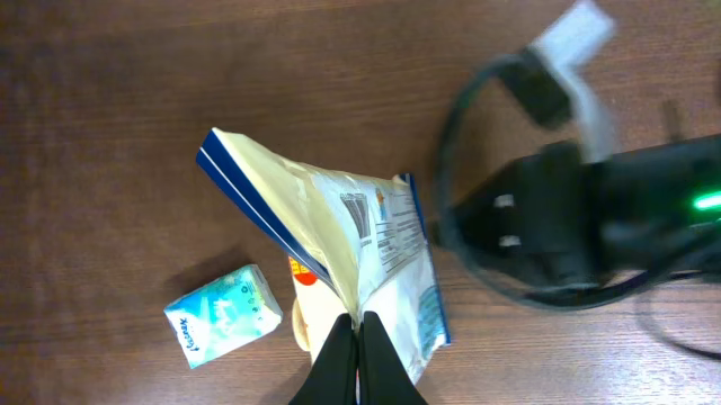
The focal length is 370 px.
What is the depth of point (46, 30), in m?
0.326
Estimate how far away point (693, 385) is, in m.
0.275
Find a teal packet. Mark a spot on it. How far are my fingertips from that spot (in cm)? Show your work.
Where the fingertips would meet: pixel (358, 332), depth ≈ 9.5 cm
Teal packet: pixel (229, 313), depth ≈ 27.2 cm
Ahead = object depth - fingertip depth = 27.2 - 9.5 = 17.7 cm
Right of the fingertips ≈ -9.8 cm
Down from the fingertips ≈ 4.9 cm
Straight-line distance = √(ahead² + right² + down²) = √(17.7² + (-9.8)² + 4.9²) = 20.8 cm
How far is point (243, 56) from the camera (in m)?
0.313
